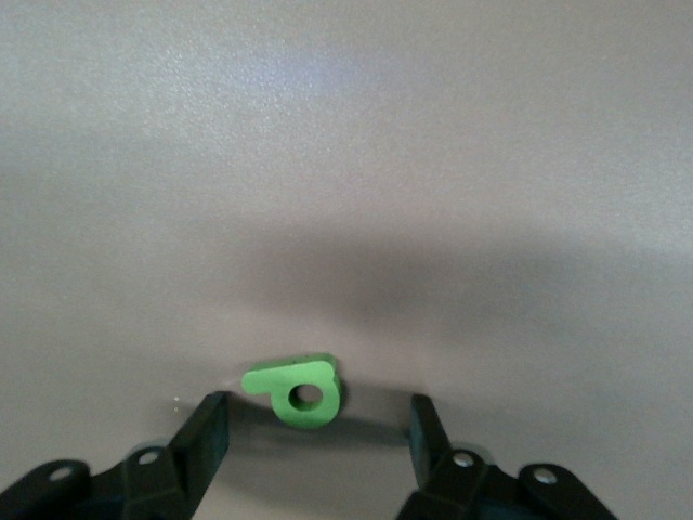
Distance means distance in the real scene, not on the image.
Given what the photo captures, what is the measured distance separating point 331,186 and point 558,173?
0.074 metres

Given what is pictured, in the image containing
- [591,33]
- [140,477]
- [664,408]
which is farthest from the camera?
[664,408]

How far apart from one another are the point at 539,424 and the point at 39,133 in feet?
0.661

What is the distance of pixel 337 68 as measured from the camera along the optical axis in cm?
13.3

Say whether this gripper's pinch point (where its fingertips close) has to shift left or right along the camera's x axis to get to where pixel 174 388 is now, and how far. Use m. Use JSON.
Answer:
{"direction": "left", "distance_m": 0.053}

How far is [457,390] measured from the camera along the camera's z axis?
0.150 metres

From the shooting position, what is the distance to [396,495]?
158 millimetres

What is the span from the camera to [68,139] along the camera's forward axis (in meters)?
0.139

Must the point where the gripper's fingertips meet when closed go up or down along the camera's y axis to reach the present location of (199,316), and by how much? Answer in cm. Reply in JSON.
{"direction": "up", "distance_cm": 4.0}

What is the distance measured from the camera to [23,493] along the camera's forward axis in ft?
0.320

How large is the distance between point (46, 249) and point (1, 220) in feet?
0.058

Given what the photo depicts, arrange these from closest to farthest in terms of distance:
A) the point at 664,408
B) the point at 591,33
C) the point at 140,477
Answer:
the point at 140,477
the point at 591,33
the point at 664,408

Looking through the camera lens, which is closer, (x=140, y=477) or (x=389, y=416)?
(x=140, y=477)

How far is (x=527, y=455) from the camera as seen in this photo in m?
0.154

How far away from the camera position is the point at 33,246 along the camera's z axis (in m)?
0.146

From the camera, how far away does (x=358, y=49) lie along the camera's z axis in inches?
5.20

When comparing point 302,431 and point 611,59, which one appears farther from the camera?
point 302,431

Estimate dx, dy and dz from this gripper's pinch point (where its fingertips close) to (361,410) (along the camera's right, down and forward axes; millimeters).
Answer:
(15, -6, -11)

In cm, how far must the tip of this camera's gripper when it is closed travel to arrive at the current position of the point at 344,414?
1.5

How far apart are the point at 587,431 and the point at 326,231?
0.392 feet

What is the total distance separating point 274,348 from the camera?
0.150 m

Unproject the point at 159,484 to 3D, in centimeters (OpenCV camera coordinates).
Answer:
(-4.6, 5.4, 10.1)

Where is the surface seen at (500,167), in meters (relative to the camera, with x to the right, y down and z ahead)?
(0.050, -0.031, 0.137)

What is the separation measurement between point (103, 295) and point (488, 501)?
0.138 m

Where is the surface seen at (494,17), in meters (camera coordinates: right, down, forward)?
(0.045, -0.076, 0.129)

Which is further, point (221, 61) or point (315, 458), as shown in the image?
point (315, 458)
